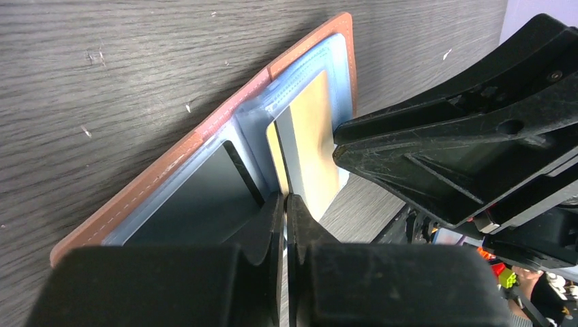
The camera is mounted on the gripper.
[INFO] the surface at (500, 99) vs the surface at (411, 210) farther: surface at (411, 210)
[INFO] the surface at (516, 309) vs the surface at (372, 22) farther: surface at (516, 309)
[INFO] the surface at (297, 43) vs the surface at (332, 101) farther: surface at (332, 101)
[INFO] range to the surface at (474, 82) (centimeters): 15.2
